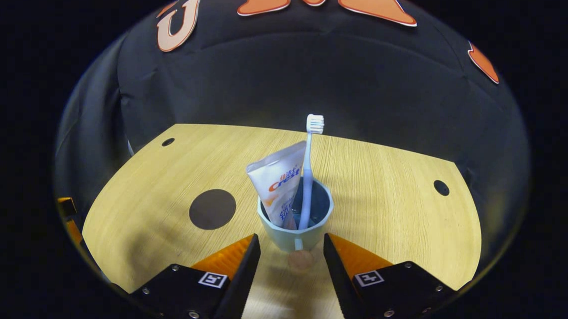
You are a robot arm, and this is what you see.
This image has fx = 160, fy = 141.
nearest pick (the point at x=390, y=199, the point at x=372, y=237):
The point at x=372, y=237
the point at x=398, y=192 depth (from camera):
239mm
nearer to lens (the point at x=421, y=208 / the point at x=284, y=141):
The point at x=421, y=208
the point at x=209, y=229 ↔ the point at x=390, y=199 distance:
312mm
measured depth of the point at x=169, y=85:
394mm
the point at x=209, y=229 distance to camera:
211mm
